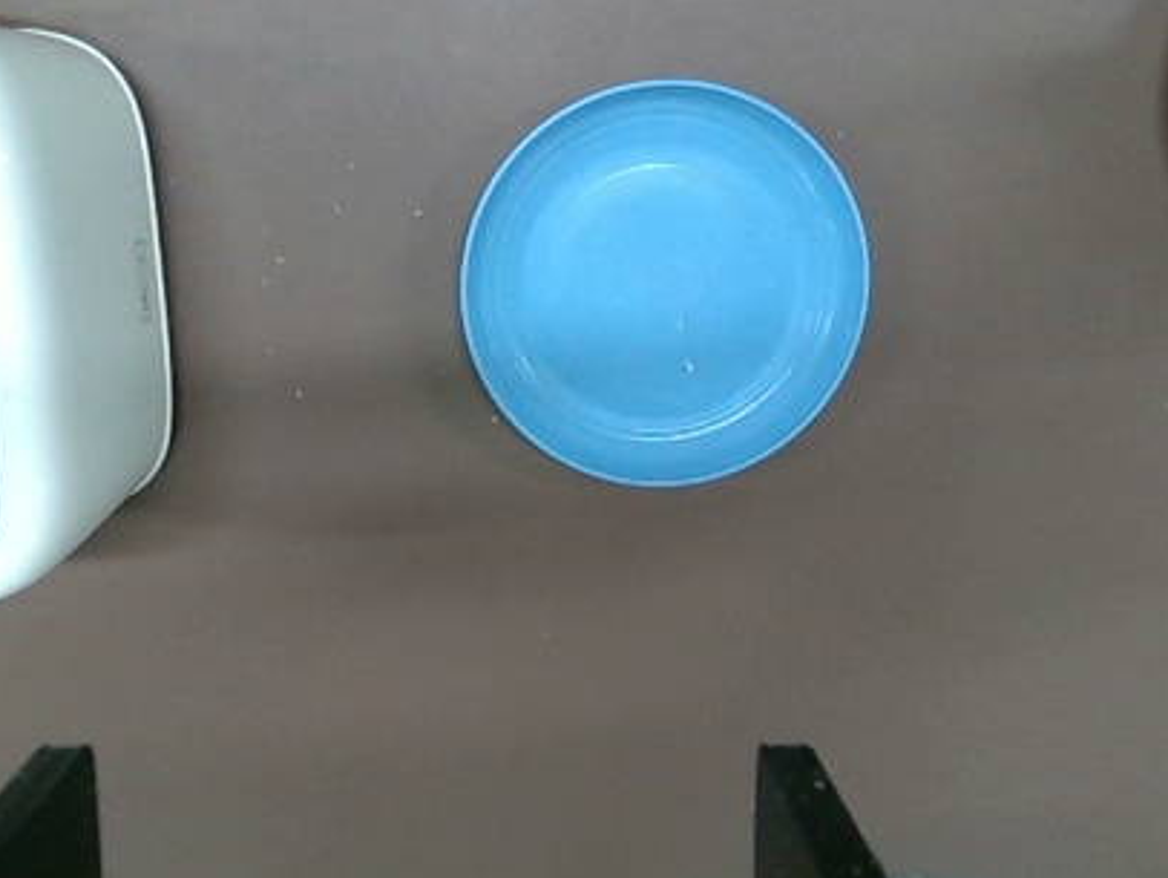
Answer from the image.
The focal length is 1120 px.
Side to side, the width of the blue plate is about 20 cm.
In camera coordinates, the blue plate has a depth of 55 cm.
